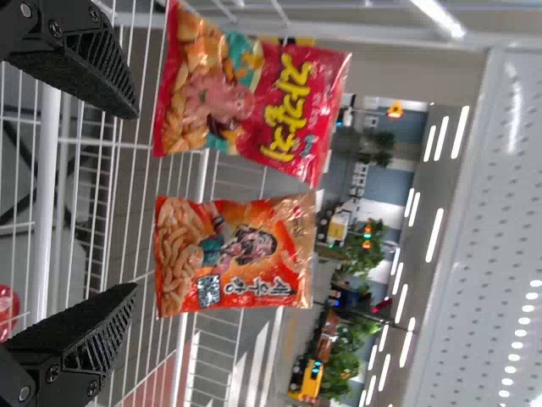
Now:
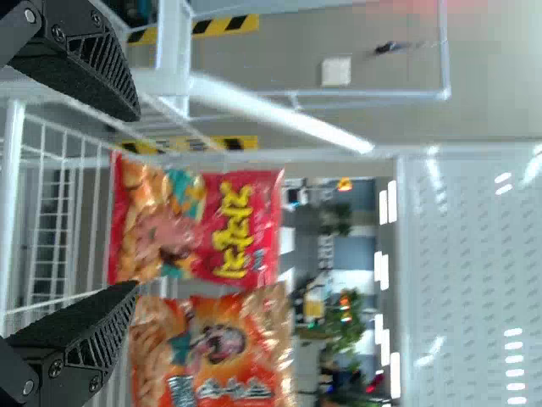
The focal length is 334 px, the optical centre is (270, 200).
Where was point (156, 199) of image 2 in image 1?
[210, 59]
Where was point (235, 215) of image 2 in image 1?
[292, 92]
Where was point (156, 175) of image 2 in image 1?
[212, 33]
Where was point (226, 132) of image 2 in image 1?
hidden
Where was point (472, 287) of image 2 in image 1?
[535, 213]
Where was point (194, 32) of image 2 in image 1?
out of view
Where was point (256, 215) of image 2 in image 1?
[314, 97]
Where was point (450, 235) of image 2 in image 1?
[528, 153]
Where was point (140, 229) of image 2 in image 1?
[190, 89]
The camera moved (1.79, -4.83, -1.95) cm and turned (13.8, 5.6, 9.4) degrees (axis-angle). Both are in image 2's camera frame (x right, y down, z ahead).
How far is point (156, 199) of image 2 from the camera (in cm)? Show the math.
In image 1: (210, 59)
Lens distortion: small
With the camera's turn undone = (210, 59) rotated by (-13.8, -5.6, -9.4) degrees = (166, 158)
Disparity in y = 158 - 199 = -41 px
Pixels from centre = 158 - 200 = -42 px
Depth = (focal length × move down - pixels from centre × move ahead) / disparity = (334 × (-4.83) - (-42) × (-1.95)) / (-41) = (-1613.22 - 81.9) / (-41) = -1695.12 / (-41) = 41.3 cm
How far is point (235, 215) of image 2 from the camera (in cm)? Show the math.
In image 1: (292, 92)
Lens distortion: small
With the camera's turn undone = (292, 92) rotated by (-13.8, -5.6, -9.4) degrees = (248, 176)
Disparity in y = 176 - 215 = -39 px
Pixels from centre = 176 - 200 = -24 px
Depth = (focal length × move down - pixels from centre × move ahead) / disparity = (334 × (-4.83) - (-24) × (-1.95)) / (-39) = (-1613.22 - 46.8) / (-39) = -1660.02 / (-39) = 42.6 cm
